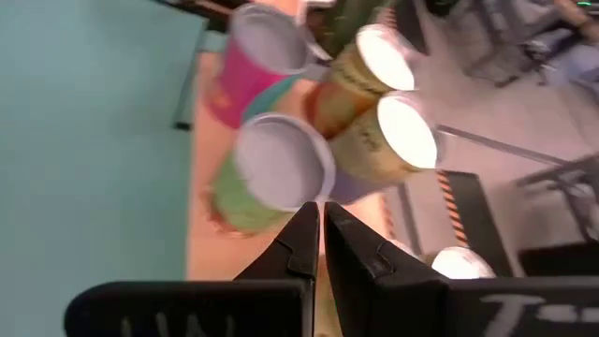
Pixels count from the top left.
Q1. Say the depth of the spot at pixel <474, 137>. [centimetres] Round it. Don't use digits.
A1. Two hundred fifty-three centimetres.

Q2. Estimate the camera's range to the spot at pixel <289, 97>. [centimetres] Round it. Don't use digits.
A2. Thirty-two centimetres.

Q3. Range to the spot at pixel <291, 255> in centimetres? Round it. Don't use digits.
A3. Seven centimetres.

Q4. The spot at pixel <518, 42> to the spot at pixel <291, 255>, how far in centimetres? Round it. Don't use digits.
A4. Three hundred fifty-seven centimetres.

